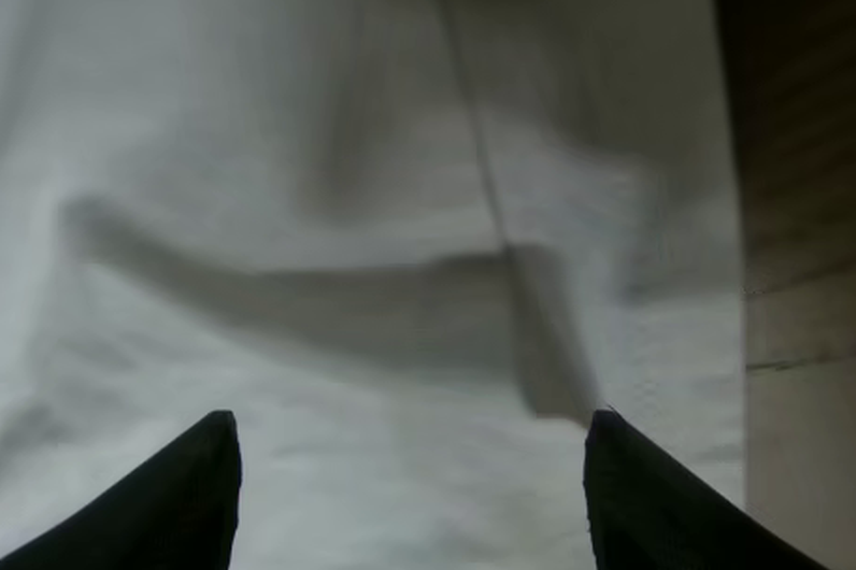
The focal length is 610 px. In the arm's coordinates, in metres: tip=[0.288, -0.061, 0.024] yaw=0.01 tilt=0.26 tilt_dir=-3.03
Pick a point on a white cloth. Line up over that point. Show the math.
White cloth: pixel (408, 449)
Spot straight below the gripper: (458, 328)
Offset right in the picture ≈ -0.011 m
Offset up in the picture ≈ -0.039 m
Picture right, in the arm's axes = (cos(yaw), sin(yaw)) = (cos(0.01), sin(0.01)) = (1.000, 0.010)
Picture up, in the arm's axes = (-sin(yaw), cos(yaw)) = (-0.010, 1.000)
Move = offset right · picture right + offset up · picture up = -0.011 · (1.000, 0.010) + (-0.039) · (-0.010, 1.000) = (-0.011, -0.039) m
Target = tip + move = (0.288, -0.061) + (-0.011, -0.039) = (0.277, -0.100) m
Distance to move = √((-0.011)² + (-0.039)²) = 0.041 m
Lined up before the move (within 0.02 m)? 0.041 ≥ 0.02, so no
